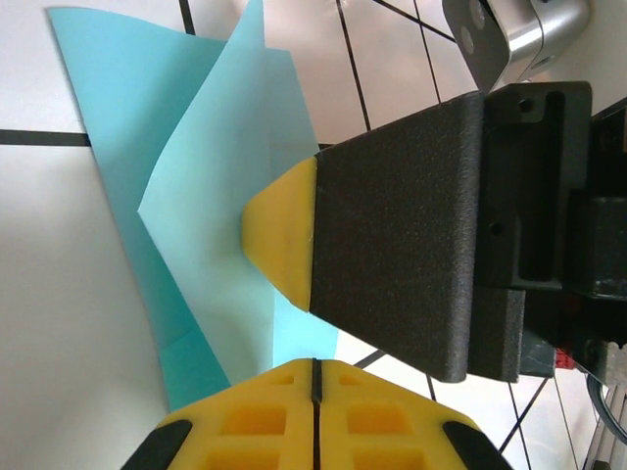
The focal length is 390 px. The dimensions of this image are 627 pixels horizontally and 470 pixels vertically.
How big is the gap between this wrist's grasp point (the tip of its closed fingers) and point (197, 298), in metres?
0.050

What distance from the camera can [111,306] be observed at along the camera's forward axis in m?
0.106

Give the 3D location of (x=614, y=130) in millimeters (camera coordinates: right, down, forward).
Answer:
(62, -22, 78)

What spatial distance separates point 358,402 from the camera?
2.80 inches

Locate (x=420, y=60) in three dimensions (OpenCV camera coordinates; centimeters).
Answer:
(7.8, -12.6, 27.5)

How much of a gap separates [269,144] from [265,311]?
2.64 inches

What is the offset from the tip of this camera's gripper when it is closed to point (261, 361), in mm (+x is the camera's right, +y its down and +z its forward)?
(-19, 9, 42)

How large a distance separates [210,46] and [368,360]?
147 millimetres

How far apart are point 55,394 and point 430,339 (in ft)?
0.295

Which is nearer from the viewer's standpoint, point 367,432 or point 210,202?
point 367,432

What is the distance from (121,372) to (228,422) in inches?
2.08

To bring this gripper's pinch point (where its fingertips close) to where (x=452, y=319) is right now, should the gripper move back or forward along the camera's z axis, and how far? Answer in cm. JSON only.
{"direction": "back", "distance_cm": 2.2}

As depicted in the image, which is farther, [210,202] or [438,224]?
[210,202]

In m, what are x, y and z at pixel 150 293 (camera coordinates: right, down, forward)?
(-0.048, 0.017, 0.114)

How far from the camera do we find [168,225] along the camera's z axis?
121mm

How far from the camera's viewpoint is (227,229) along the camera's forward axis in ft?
0.442

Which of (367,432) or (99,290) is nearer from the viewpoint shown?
(367,432)

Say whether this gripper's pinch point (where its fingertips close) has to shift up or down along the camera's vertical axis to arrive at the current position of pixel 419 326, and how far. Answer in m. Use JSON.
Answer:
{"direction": "up", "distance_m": 0.017}

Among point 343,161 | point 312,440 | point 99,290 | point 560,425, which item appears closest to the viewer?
point 312,440

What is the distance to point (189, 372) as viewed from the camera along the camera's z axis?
0.386 ft

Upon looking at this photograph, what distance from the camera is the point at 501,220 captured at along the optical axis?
7.9cm

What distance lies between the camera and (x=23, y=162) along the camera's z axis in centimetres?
9.8

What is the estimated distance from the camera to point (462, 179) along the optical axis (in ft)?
0.236

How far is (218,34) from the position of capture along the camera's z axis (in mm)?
150

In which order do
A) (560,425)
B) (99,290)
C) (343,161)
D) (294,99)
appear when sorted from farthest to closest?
1. (560,425)
2. (294,99)
3. (99,290)
4. (343,161)

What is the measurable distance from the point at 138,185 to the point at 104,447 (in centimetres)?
7.3

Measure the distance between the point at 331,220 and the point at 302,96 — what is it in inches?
4.39
